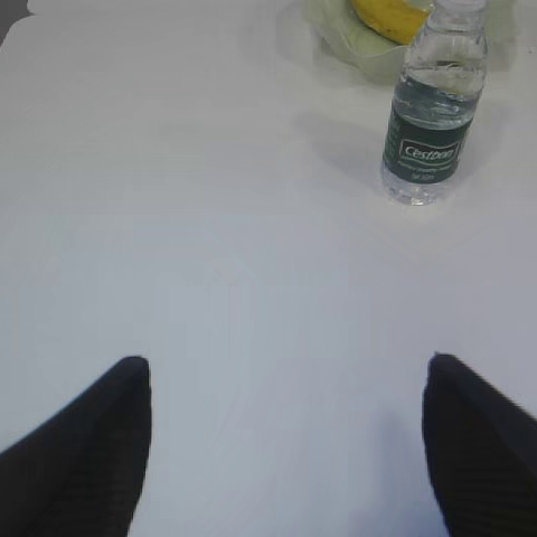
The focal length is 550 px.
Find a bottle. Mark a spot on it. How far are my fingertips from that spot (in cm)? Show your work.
Where the fingertips would meet: pixel (286, 395), depth ≈ 12.0 cm
Bottle: pixel (439, 88), depth ≈ 36.4 cm
Ahead = object depth − fingertip depth = 36.4 − 12.0 = 24.4 cm
Right of the fingertips ≈ 10.5 cm
Down from the fingertips ≈ -13.8 cm
Total distance = √(ahead² + right² + down²) = √(24.4² + 10.5² + (-13.8)²) = 29.9 cm
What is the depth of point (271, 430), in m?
0.336
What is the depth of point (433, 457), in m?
0.112
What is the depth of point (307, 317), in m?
0.383
